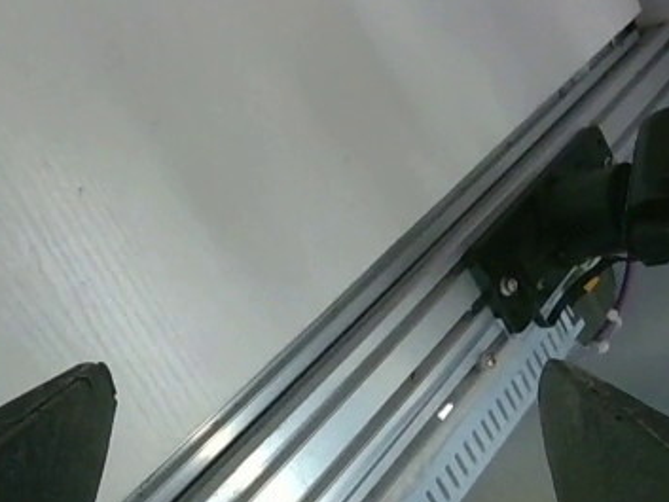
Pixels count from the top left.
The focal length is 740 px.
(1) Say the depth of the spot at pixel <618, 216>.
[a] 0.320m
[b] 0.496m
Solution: b
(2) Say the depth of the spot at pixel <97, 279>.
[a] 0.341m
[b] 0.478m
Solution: a
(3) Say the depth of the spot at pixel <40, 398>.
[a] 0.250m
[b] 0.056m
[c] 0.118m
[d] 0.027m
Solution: c
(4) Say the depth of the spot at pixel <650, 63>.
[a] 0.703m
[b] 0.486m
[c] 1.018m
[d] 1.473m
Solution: a
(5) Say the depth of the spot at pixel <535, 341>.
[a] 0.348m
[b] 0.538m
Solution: b
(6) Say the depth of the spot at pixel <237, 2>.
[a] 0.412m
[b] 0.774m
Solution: a
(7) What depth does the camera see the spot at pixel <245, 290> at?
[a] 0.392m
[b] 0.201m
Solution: a
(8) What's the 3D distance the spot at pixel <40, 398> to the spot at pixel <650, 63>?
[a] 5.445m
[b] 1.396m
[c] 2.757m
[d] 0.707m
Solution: d
